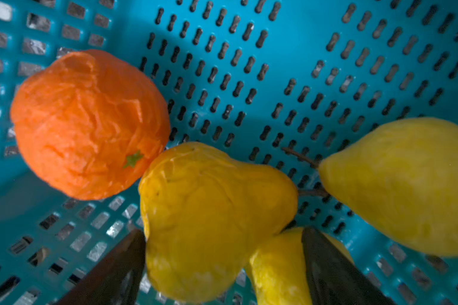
Prompt: To narrow the gap between the round orange fruit located at column 90, row 116 and the yellow toy fruit located at column 415, row 177 by nudging only the yellow toy fruit located at column 415, row 177, which side of the yellow toy fruit located at column 415, row 177 do you touch, left or right, in the camera's view?
A. left B. right
Response: B.

Prompt: Scanning the photo from top to bottom, do you reach the yellow toy fruit located at column 415, row 177 before the round orange fruit located at column 90, row 116?
A. yes B. no
Response: B.

Prompt: From the wrist camera's view, which side of the round orange fruit located at column 90, row 116 faces toward the gripper: right or left?
A. right B. left
Response: A.

Prompt: Would the test x > width / 2 evaluate to true for the yellow toy fruit located at column 415, row 177?
A. yes B. no
Response: A.

